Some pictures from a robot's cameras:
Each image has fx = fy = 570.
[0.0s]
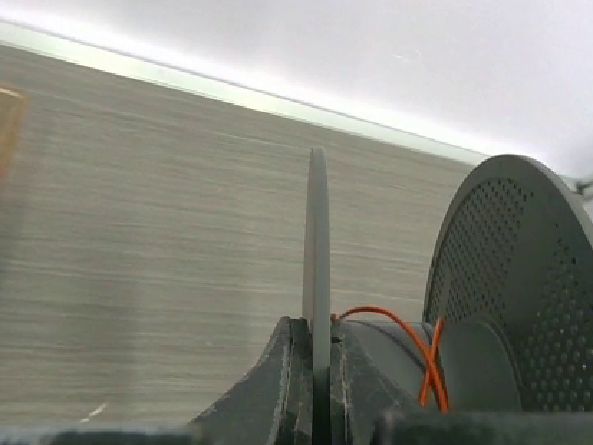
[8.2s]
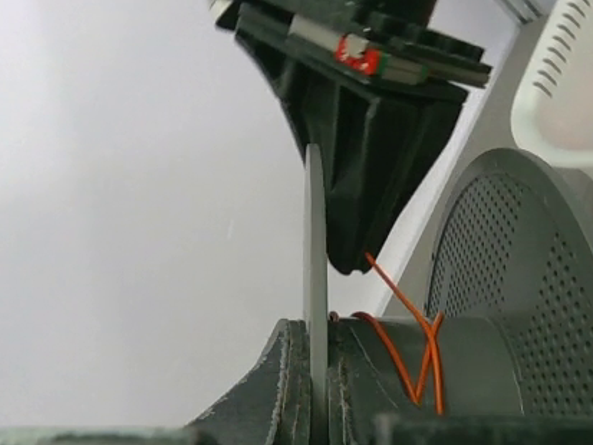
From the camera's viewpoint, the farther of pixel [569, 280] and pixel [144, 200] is pixel [144, 200].
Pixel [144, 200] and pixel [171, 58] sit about sixteen centimetres from each other.
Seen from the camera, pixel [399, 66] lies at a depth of twenty centimetres.
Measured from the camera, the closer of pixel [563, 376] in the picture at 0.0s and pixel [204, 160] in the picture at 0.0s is pixel [563, 376] in the picture at 0.0s.
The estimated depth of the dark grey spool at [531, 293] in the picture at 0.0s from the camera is sixteen centimetres.
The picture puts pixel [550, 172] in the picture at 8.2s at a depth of sixteen centimetres.
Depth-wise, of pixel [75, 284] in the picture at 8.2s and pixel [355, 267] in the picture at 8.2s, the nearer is pixel [355, 267] in the picture at 8.2s.
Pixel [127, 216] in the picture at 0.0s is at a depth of fifty-three centimetres.
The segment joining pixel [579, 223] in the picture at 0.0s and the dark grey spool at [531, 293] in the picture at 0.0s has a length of three centimetres.
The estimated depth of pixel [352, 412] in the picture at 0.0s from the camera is eight centimetres.
